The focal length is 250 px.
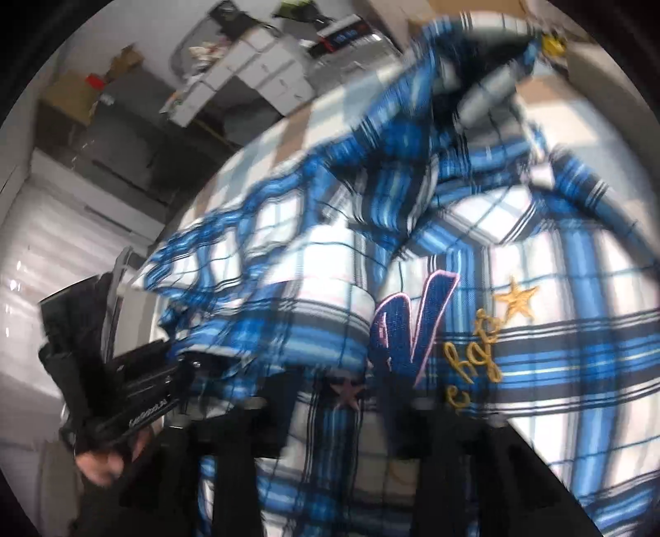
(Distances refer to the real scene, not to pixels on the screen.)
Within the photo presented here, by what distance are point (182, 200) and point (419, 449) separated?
2.559 m

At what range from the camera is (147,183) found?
170.9 cm

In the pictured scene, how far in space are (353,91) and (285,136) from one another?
12.5cm

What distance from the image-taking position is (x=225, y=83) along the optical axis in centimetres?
110.1

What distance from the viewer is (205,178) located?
1765 millimetres

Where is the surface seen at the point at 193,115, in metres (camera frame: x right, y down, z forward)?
(-0.963, -1.142, 1.223)

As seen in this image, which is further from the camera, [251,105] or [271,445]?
[251,105]

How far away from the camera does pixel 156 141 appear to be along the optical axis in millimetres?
1322

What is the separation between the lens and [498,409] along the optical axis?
0.293 ft

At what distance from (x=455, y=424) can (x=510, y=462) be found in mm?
24

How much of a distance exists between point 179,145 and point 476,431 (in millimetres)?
2126

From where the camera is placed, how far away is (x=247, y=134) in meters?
1.511

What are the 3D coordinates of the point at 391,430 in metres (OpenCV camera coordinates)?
(0.018, 0.047, 0.071)

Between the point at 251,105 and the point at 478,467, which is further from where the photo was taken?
the point at 251,105

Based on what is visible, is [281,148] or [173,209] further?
[173,209]

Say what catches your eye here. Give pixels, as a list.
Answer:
- shirt (536, 289)

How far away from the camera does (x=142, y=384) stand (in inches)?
4.08

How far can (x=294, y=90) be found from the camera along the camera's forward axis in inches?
46.53
